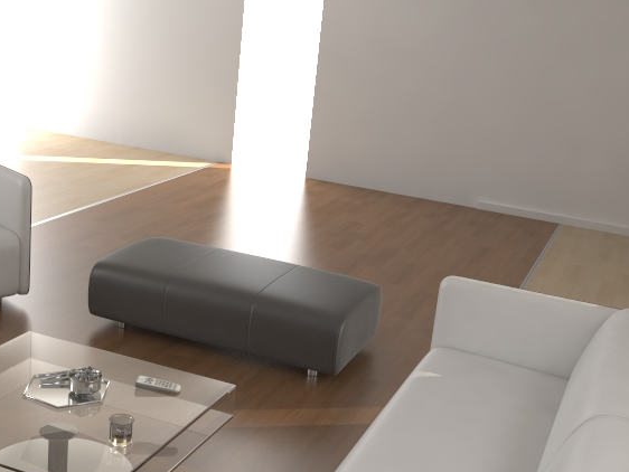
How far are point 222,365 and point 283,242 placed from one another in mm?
2129

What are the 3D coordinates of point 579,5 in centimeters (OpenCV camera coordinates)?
(196, -172, 748)

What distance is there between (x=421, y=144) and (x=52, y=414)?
17.6ft

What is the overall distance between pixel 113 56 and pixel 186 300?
4.98 meters

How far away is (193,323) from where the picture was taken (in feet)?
14.9

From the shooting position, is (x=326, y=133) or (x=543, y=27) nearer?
(x=543, y=27)

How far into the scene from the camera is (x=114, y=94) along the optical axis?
9.03 meters

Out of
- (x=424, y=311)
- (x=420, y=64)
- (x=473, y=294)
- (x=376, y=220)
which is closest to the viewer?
(x=473, y=294)

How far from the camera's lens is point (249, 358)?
4.60 meters

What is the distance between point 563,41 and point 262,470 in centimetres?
503

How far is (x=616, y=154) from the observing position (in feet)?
25.0

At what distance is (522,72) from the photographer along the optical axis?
7729mm

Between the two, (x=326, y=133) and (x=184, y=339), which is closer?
(x=184, y=339)

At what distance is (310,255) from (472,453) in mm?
3290

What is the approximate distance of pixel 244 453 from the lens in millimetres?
3722

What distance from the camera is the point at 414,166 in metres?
8.19

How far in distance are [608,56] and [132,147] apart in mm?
4188

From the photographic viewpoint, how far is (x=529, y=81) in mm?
7723

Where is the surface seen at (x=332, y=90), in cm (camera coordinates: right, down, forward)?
(15, -122, 829)

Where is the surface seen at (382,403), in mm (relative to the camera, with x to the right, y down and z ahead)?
(291, 722, 4289)

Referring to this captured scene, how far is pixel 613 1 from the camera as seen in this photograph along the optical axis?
7391mm

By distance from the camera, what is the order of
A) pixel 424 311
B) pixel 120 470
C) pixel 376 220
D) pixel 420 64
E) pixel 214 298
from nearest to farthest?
pixel 120 470
pixel 214 298
pixel 424 311
pixel 376 220
pixel 420 64

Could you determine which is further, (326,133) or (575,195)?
(326,133)
